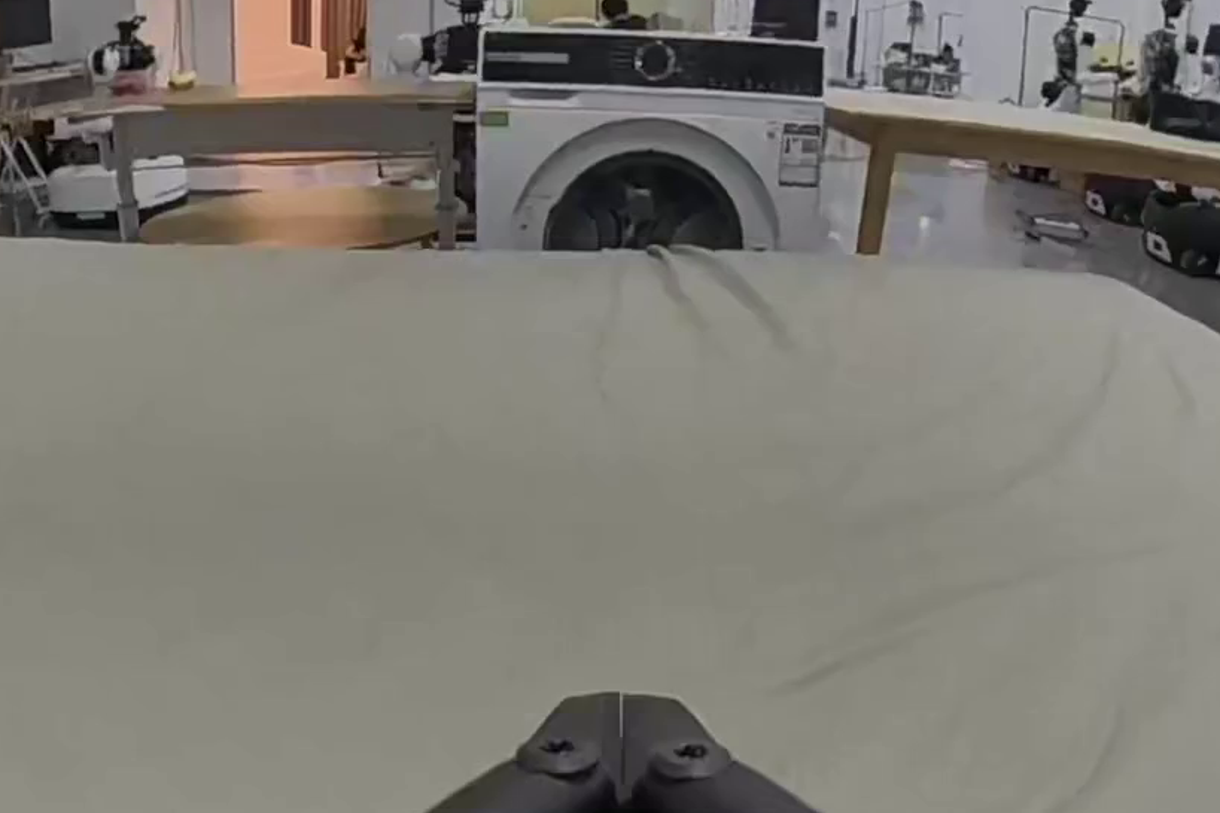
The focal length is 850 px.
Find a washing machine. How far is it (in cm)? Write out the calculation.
Pixel: (614, 137)
Endpoints: (476, 136), (822, 143)
Span in the image = √((822 − 476)² + (143 − 136)²) = 346 px
True span ≈ 57.9 cm
Distance = focal length × true span ÷ span in the image = 850 × 57.9 ÷ 346 = 142.2 cm
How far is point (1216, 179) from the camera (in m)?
1.34
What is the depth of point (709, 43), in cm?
132.8
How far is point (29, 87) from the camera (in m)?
3.93
